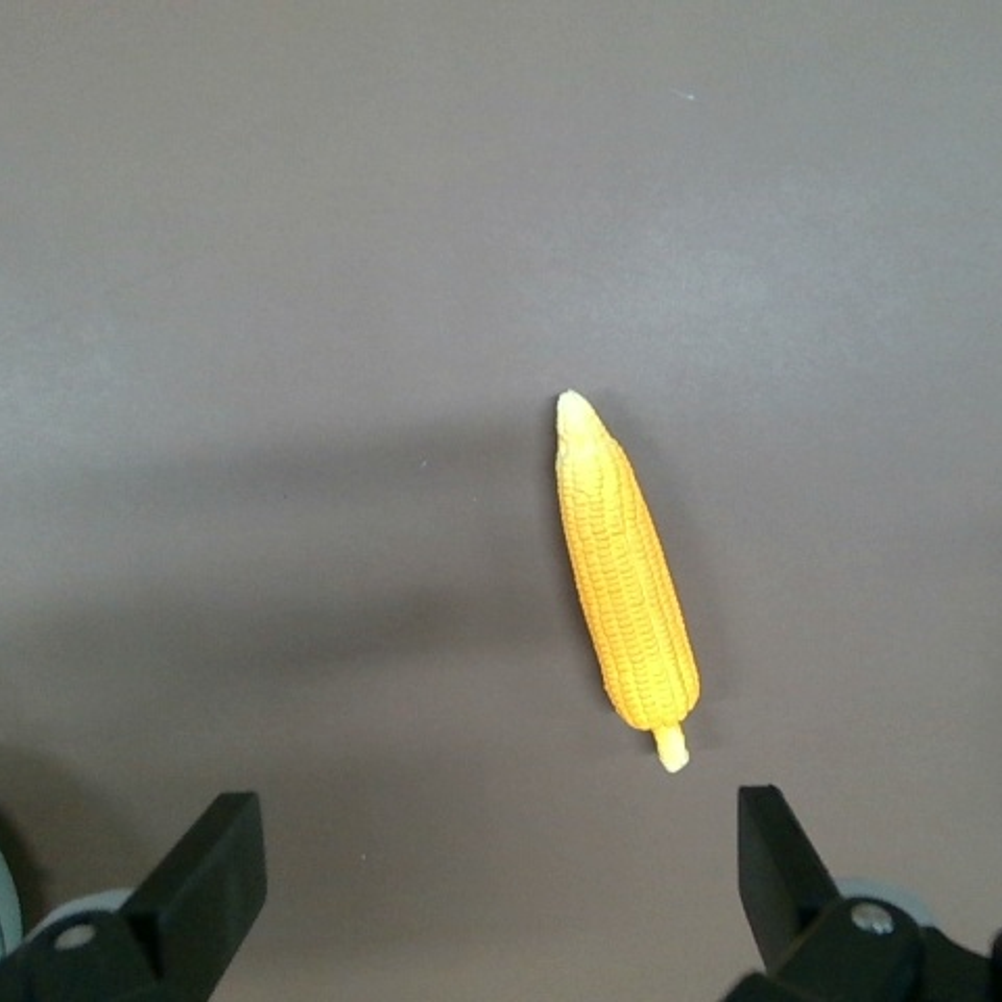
Can you tell whether the corn is broader than 3cm? True or false? Answer: true
Before I go further, how long is the corn, in cm? Answer: 21.1cm
